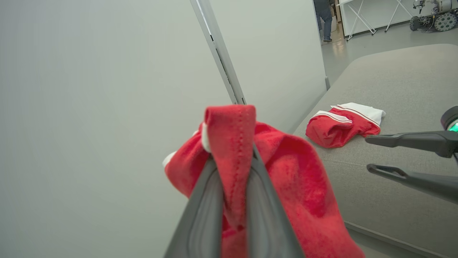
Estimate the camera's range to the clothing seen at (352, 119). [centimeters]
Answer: Around 52.2cm.
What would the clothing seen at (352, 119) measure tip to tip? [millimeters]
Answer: Around 234mm.
